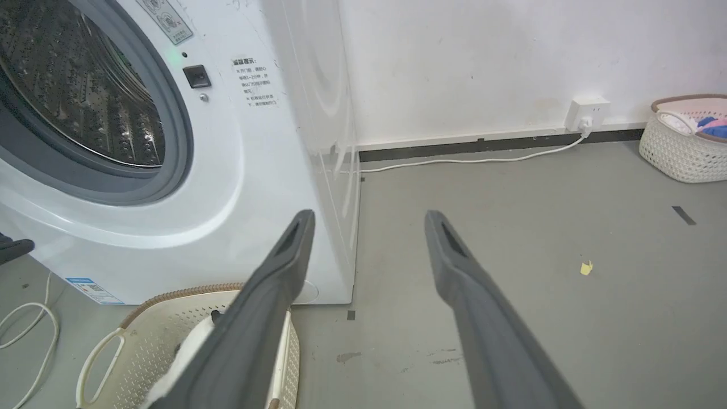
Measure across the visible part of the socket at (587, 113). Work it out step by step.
Real span ≈ 11.7 cm
Edge pixels: (567, 114), (609, 112)
Apparent span = √((609 - 567)² + (114 - 112)²) = 42 px
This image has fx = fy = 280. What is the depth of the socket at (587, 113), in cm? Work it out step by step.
Depth = focal length · real span / apparent span = 280 · 11.7 / 42 = 78.0 cm
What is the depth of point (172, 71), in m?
0.287
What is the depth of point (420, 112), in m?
0.833
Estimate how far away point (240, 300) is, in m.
0.071
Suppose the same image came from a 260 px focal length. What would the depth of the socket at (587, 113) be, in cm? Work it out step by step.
Depth = focal length · real span / apparent span = 260 · 11.7 / 42 = 72.4 cm
